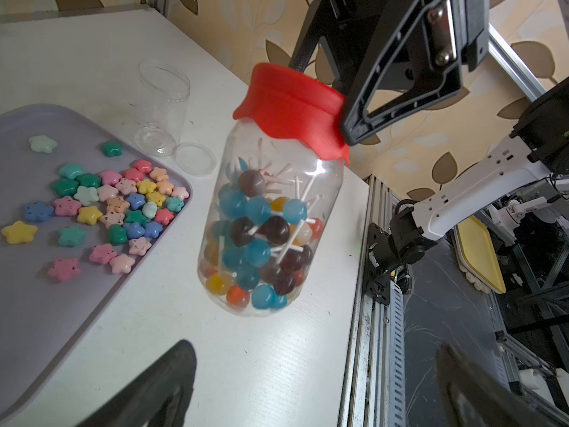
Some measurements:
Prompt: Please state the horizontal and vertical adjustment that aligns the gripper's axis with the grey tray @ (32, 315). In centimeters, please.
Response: Left by 27 centimeters; down by 10 centimeters.

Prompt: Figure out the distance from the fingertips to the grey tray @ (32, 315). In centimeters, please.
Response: 31 centimeters.

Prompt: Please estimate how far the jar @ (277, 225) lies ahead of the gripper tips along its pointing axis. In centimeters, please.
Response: 6 centimeters.

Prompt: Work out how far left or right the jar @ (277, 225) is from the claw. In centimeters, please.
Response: Left by 2 centimeters.

